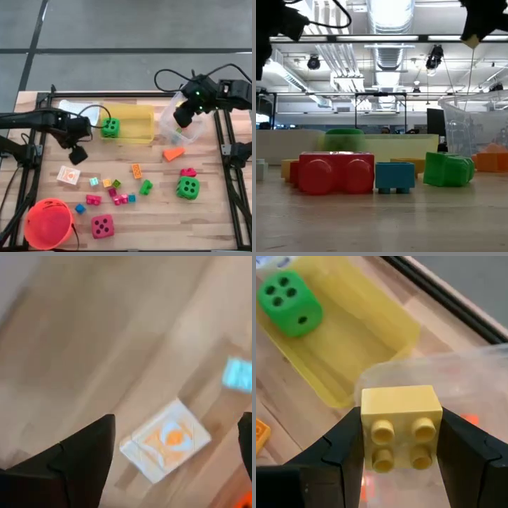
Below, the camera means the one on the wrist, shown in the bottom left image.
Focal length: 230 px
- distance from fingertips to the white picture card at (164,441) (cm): 16.8
